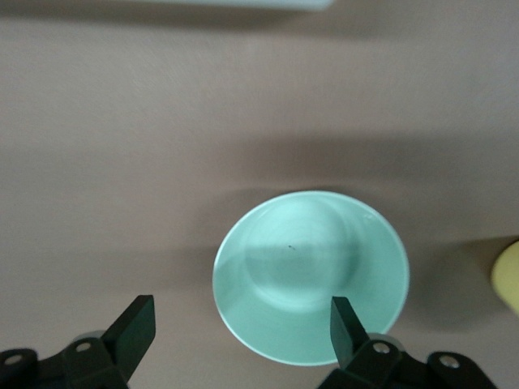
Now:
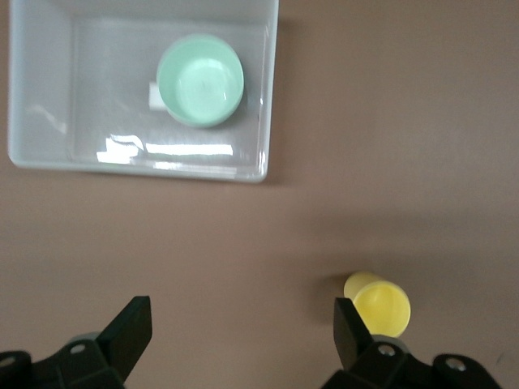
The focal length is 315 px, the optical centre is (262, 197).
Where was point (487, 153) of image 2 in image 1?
out of view
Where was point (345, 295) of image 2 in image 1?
[509, 285]
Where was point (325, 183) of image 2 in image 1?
[492, 30]
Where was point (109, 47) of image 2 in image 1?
out of view
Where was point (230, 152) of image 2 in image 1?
out of view
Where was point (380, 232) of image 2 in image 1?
out of view
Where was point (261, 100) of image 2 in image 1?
out of view
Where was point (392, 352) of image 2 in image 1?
on the gripper
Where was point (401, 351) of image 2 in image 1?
on the gripper
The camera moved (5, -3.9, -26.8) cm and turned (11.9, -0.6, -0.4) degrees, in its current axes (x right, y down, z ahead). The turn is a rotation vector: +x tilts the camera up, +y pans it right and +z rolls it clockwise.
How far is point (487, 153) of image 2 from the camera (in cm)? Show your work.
Same point in image 1: out of view, so can't triangulate
Depth ≈ 47.1 cm
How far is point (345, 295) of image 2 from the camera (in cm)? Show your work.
Same point in image 1: (509, 285)
Lens distortion: small
With the camera's turn undone = (509, 285) rotated by (-11.9, 0.6, 0.4) degrees = (535, 364)
Disparity in x = 535 - 345 = 190 px
Pixels from centre = 535 - 262 = 273 px
Depth = (focal length * move right - pixels from centre * move ahead) / disparity = (315 * 5 - 273 * (-26.8)) / 190 = (1575 - (-7316.4)) / 190 = 8891.4 / 190 = 46.8 cm
